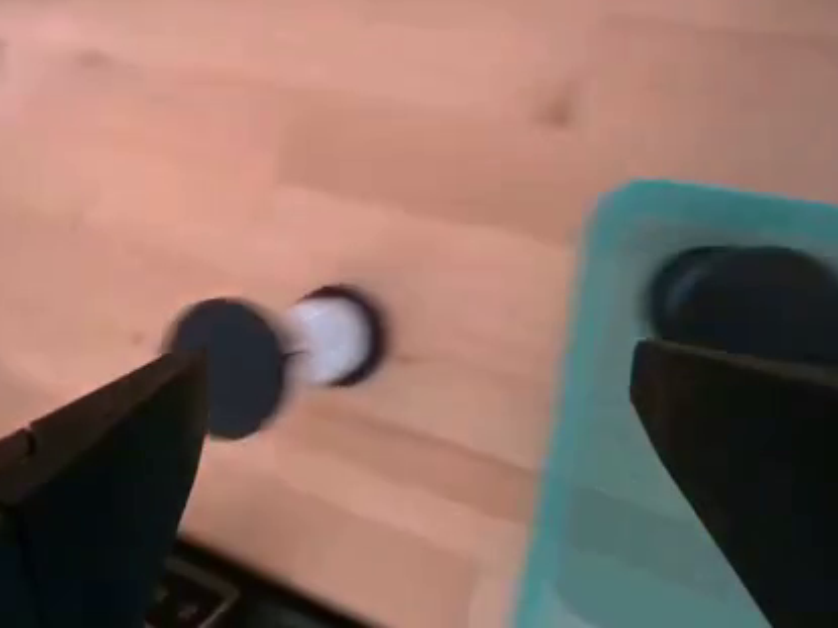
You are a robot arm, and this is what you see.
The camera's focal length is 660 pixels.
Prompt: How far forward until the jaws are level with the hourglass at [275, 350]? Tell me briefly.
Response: About 8.7 cm along the axis.

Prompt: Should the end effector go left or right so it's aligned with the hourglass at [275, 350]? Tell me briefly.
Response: The answer is left.

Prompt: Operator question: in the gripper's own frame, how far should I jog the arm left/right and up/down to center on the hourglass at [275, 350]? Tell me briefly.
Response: The gripper should go 4.0 cm left and 4.2 cm down.

